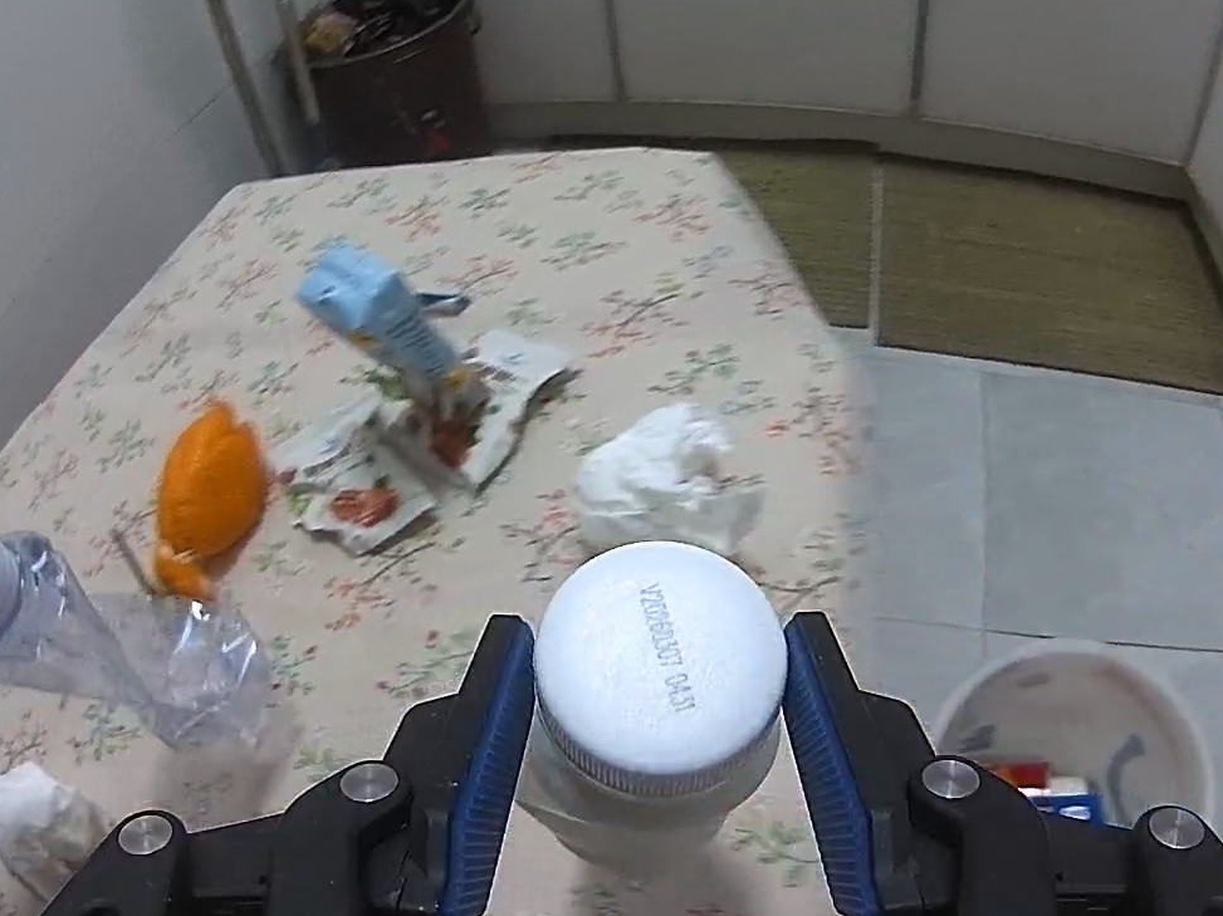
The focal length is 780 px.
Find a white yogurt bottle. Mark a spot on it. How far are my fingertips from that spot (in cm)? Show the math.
Where the fingertips would meet: pixel (666, 651), depth ≈ 12.9 cm
White yogurt bottle: pixel (658, 645), depth ≈ 10.8 cm
Ahead = object depth - fingertip depth = 10.8 - 12.9 = -2.1 cm
Right of the fingertips ≈ -0.1 cm
Down from the fingertips ≈ -0.7 cm
Total distance = √(ahead² + right² + down²) = √((-2.1)² + (-0.1)² + (-0.7)²) = 2.2 cm
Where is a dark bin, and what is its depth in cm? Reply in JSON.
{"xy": [400, 101], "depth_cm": 82.3}
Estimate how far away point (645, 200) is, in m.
0.550
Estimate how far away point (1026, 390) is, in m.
0.732
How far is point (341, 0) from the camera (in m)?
0.857
